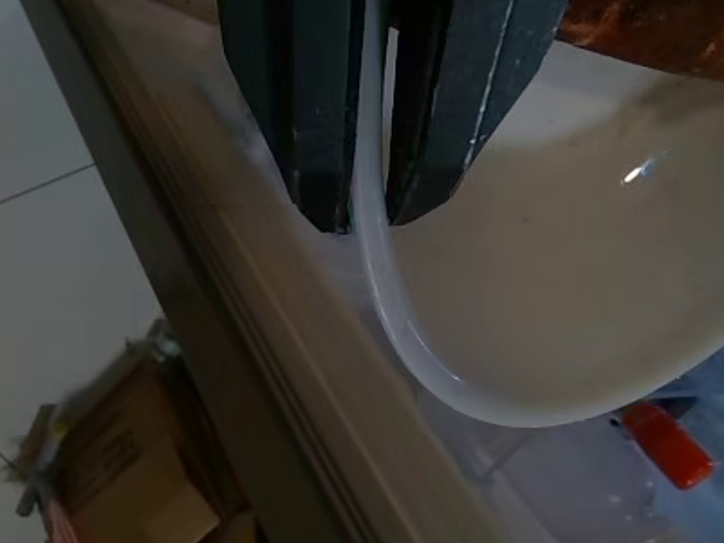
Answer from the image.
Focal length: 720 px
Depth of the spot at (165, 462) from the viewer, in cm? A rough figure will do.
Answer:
About 89 centimeters.
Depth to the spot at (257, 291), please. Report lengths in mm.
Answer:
About 322 millimeters.
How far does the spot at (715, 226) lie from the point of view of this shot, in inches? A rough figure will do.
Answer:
About 6 inches.
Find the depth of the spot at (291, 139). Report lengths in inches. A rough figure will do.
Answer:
About 3 inches.
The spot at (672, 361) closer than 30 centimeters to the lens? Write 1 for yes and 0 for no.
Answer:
1
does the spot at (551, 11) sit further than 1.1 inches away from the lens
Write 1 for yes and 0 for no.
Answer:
1
